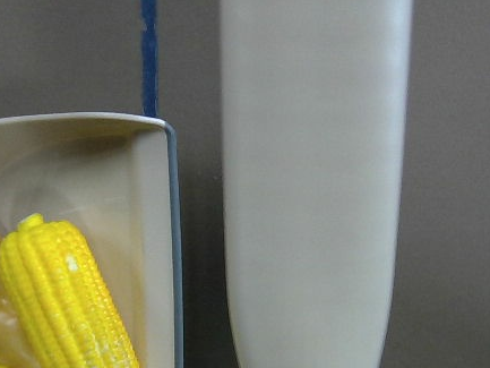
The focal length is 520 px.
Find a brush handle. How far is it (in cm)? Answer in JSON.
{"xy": [317, 58], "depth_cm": 10.8}
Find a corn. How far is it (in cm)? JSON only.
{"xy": [58, 292], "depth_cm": 27.8}
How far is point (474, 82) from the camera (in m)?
0.296
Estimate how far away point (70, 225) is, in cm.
29.9
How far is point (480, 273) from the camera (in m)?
0.315
